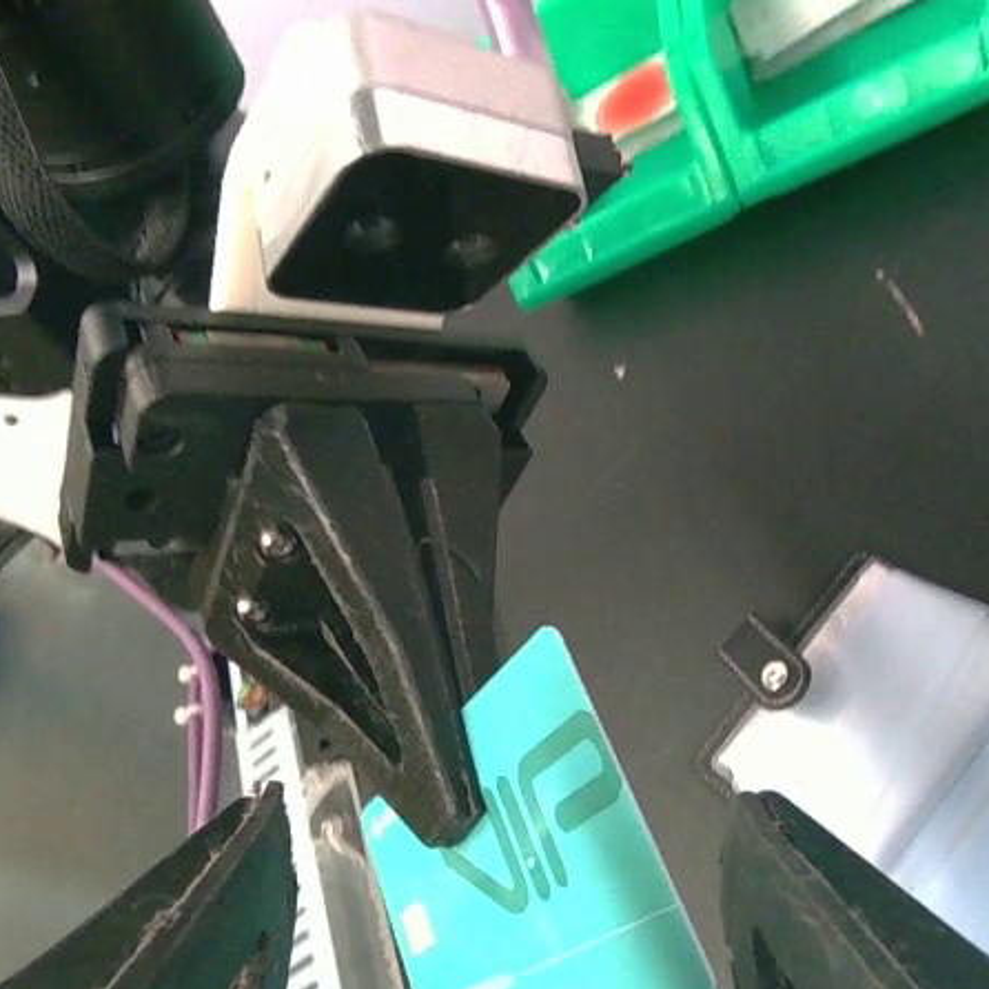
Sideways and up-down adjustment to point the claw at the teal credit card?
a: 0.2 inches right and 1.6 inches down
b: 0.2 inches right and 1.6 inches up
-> a
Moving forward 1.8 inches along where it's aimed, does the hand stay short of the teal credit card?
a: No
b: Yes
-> a
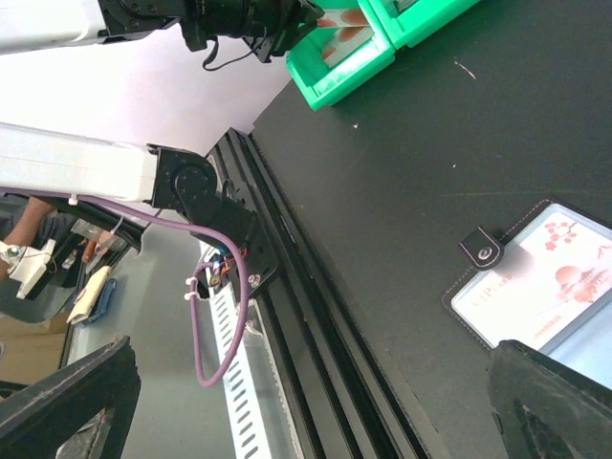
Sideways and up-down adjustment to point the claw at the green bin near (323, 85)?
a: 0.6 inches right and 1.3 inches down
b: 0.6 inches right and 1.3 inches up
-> b
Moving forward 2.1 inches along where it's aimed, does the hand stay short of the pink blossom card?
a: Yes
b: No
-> a
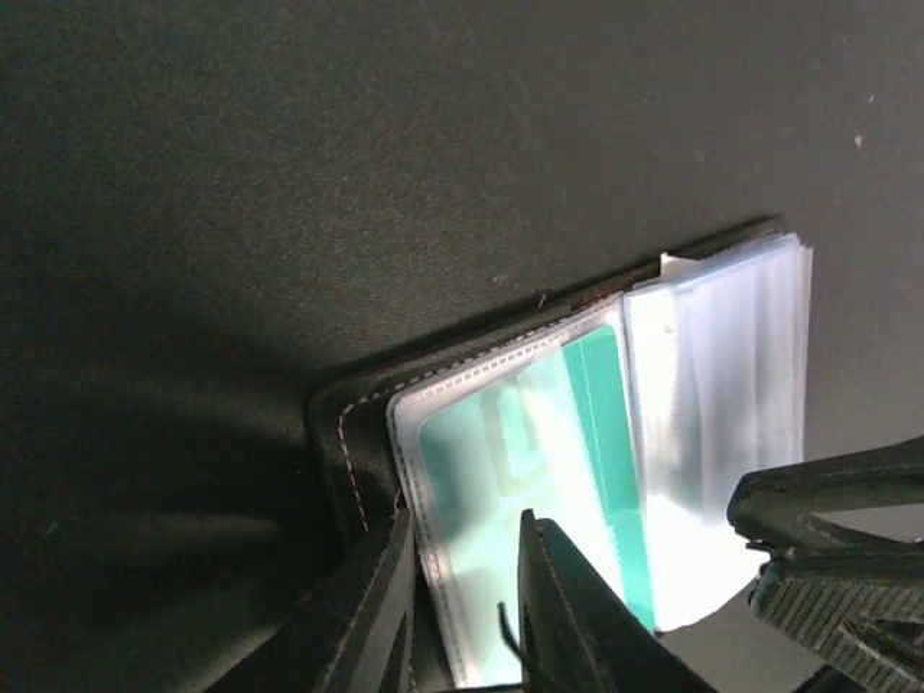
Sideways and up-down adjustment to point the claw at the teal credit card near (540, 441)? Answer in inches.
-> 0.6 inches right and 0.2 inches up
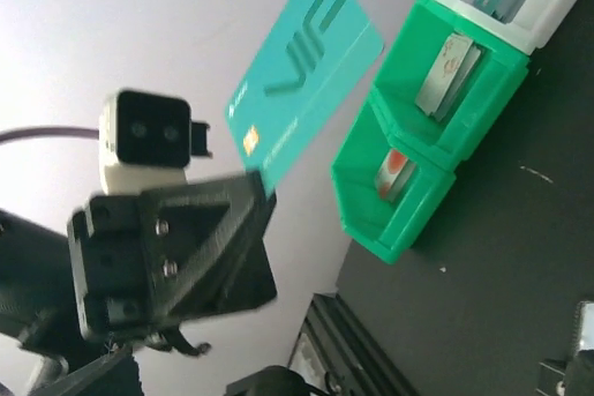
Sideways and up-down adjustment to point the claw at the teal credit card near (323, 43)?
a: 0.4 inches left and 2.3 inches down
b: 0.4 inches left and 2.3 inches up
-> b
